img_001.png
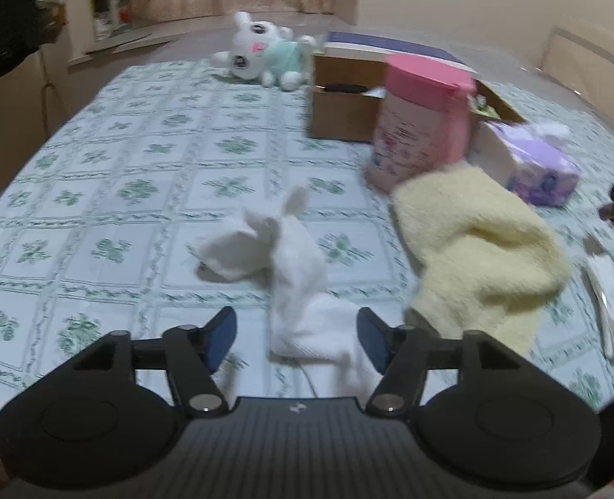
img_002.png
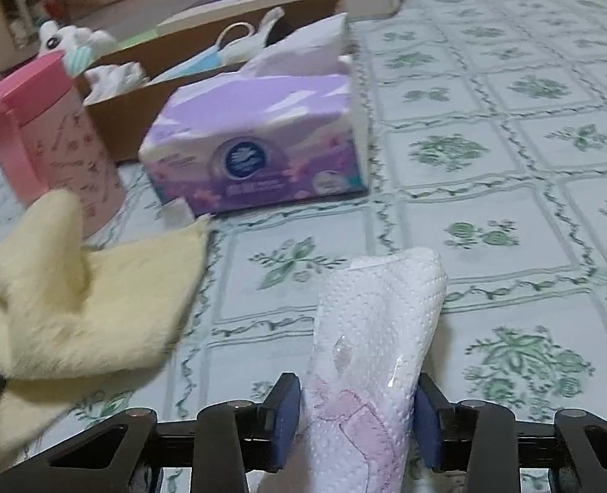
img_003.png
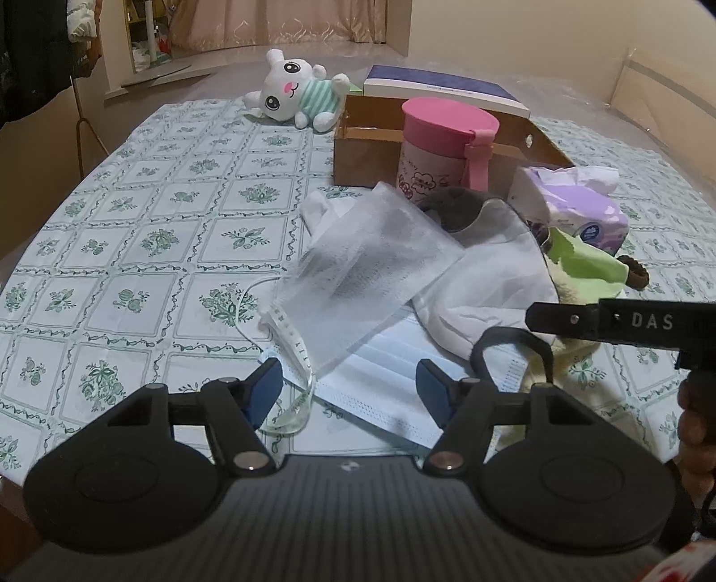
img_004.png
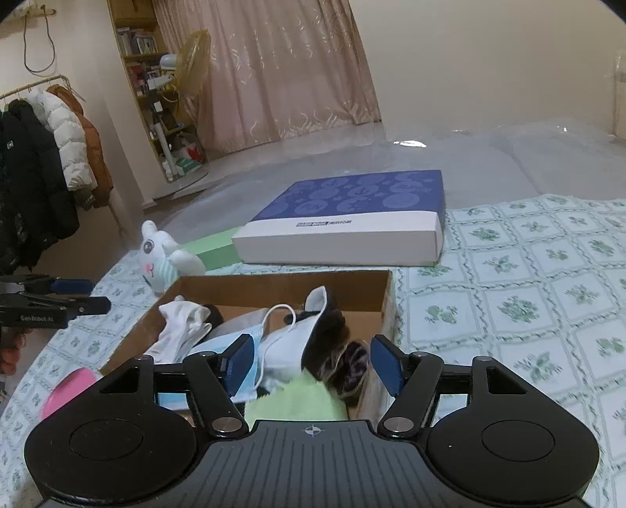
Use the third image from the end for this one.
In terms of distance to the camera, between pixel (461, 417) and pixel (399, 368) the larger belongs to pixel (399, 368).
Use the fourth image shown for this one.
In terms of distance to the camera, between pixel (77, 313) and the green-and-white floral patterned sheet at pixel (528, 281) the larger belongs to the green-and-white floral patterned sheet at pixel (528, 281).
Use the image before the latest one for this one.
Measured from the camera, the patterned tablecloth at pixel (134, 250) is 31.9 centimetres away.
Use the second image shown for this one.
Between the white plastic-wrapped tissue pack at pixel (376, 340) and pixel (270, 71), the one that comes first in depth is the white plastic-wrapped tissue pack at pixel (376, 340).
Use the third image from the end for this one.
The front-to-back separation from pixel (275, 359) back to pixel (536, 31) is 24.1 centimetres.
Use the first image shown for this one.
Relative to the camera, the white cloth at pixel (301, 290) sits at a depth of 19.6 centimetres.
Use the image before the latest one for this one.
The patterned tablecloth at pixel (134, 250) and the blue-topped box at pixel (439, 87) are 65.3 centimetres apart.
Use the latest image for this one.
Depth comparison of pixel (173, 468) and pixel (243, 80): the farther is pixel (243, 80).
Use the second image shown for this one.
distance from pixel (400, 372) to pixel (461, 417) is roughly 3.6 centimetres
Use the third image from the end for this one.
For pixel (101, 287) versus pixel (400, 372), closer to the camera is pixel (400, 372).
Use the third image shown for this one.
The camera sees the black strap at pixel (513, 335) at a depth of 20.2 centimetres.
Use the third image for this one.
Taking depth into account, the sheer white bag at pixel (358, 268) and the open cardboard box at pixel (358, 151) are 19.5 centimetres apart.
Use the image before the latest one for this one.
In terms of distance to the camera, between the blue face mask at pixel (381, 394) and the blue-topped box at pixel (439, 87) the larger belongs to the blue-topped box.
